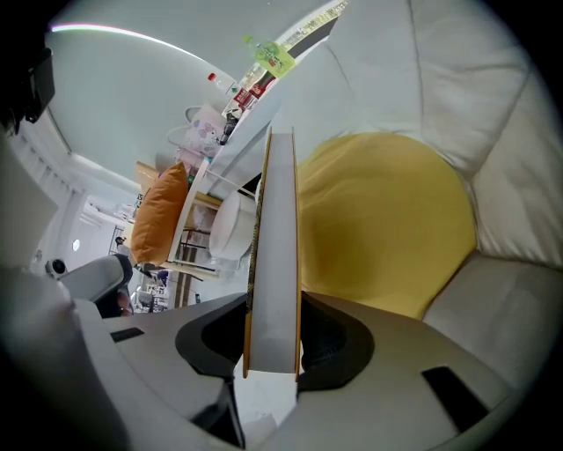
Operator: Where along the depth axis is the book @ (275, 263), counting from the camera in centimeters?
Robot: 9.1 cm.
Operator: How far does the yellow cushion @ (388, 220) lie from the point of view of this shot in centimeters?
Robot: 15.6 cm.
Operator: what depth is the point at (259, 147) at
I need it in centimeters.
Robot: 66.8 cm.
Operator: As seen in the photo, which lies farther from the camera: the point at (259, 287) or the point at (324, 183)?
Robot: The point at (324, 183).
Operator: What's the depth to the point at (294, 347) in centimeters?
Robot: 6.6 cm.
